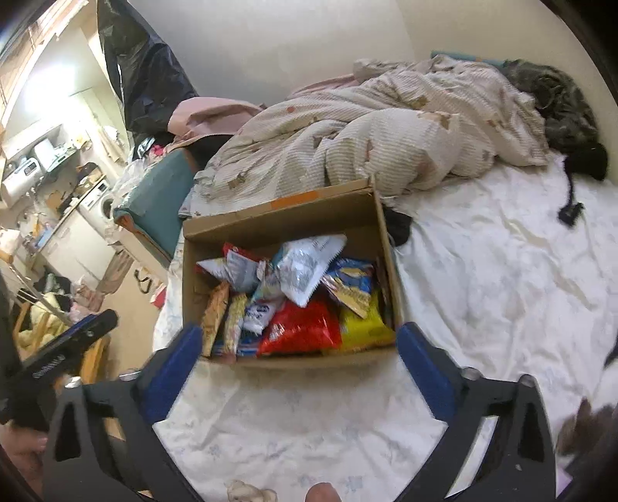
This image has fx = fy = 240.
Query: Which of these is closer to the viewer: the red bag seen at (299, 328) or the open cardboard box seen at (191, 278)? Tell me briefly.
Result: Looks like the red bag.
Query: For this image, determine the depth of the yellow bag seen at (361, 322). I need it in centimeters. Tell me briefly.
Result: Looks like 25.3 cm.
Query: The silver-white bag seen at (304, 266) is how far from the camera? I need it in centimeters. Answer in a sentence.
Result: The depth is 27.0 cm.
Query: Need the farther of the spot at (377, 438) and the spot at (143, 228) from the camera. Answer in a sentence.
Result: The spot at (143, 228) sits farther back.
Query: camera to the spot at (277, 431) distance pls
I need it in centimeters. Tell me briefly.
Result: Around 25.3 cm.
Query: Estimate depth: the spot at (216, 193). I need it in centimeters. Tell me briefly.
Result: About 71.9 cm.
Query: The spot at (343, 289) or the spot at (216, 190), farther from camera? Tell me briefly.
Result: The spot at (216, 190), I'd say.
